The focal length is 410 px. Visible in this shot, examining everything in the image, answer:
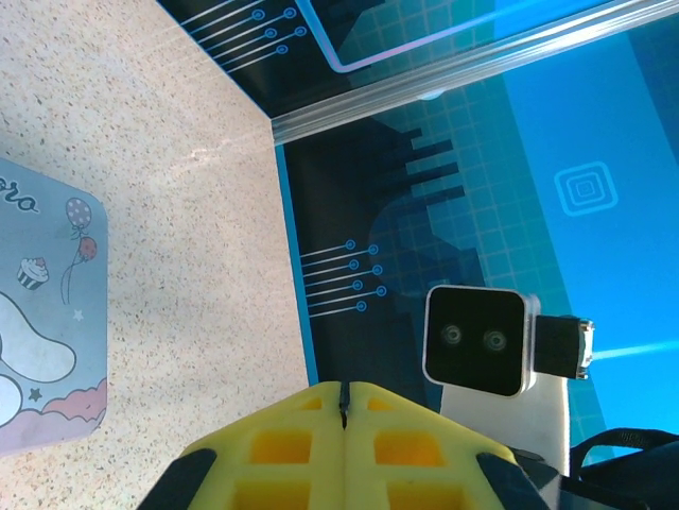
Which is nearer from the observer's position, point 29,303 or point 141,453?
point 29,303

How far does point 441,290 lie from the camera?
181 mm

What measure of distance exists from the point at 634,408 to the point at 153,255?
2.098 feet

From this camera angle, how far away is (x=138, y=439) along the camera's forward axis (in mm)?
316

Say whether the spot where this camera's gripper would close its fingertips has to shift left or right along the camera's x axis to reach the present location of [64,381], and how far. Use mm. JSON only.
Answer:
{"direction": "left", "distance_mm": 131}

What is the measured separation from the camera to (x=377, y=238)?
723mm

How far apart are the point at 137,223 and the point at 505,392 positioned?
1.095 feet

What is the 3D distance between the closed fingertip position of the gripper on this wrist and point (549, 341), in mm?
104

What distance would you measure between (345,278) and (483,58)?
1.447 ft

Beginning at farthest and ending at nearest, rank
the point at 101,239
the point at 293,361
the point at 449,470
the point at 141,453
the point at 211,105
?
1. the point at 293,361
2. the point at 211,105
3. the point at 141,453
4. the point at 101,239
5. the point at 449,470

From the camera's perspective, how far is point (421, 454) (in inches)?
2.76

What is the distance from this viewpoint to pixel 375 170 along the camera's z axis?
74.7cm

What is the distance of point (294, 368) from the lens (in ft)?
2.002

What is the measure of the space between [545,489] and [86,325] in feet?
0.700

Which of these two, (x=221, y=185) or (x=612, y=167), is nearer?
(x=221, y=185)

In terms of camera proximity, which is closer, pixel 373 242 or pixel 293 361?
pixel 293 361

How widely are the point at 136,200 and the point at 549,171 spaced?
23.39 inches

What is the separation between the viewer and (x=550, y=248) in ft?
2.075

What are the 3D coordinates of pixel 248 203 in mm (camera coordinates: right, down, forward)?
(-130, -73, 594)

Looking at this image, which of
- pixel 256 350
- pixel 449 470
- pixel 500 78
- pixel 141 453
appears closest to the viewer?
pixel 449 470

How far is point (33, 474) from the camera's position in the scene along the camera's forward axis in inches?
9.44

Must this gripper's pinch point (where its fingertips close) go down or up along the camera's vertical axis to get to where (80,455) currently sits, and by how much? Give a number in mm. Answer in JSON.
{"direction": "down", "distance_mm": 98}

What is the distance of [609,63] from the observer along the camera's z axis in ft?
2.134

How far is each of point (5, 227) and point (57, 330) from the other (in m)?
0.052

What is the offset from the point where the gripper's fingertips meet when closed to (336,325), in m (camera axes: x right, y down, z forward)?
(-0.006, 0.089, 0.625)

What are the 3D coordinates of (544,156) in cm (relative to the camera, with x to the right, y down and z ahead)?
(33.0, -15.7, 65.9)

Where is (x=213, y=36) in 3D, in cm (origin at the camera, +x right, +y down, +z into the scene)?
(-17.7, -30.6, 57.6)
